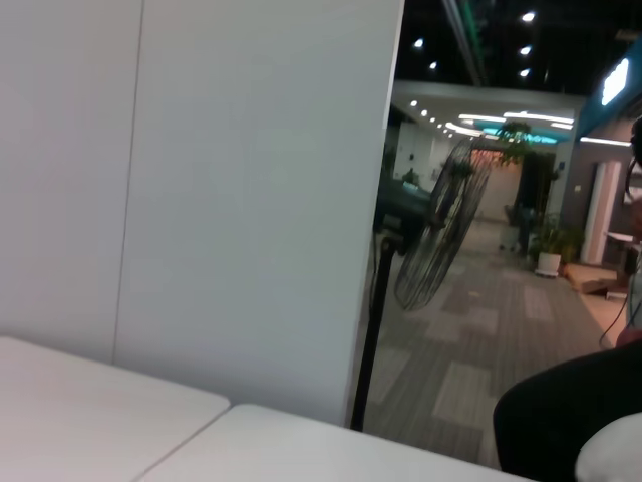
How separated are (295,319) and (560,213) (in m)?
6.492

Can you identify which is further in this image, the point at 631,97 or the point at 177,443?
the point at 631,97

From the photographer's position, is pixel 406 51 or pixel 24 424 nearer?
pixel 24 424

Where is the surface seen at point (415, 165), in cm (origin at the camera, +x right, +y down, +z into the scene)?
(111.6, -86.6, 672.4)

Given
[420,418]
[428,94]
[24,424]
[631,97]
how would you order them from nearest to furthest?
[24,424] → [420,418] → [631,97] → [428,94]

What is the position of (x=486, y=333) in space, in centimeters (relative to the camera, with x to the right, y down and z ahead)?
(122.5, 64.3, 438.0)

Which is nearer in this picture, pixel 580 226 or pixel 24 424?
pixel 24 424

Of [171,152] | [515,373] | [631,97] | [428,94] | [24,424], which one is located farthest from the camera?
[428,94]

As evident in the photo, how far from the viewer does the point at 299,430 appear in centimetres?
83.6

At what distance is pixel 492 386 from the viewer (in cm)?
334.4

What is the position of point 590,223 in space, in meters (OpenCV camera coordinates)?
(2.947, -0.218, 6.588)

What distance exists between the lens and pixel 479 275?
653.5 cm

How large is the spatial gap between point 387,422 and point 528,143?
5.000 metres

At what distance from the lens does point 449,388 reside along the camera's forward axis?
10.569ft

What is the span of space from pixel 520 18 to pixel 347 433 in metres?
6.347

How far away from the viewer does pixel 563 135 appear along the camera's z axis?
22.073 feet

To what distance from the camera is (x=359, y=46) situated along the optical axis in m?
0.855

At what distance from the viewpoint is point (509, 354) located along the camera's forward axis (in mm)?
3962

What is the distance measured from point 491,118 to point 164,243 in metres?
6.603

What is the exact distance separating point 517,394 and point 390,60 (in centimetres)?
55.4

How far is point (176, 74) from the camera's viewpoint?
36.76 inches

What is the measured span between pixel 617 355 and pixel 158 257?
2.433 ft

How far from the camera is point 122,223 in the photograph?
98.4 cm
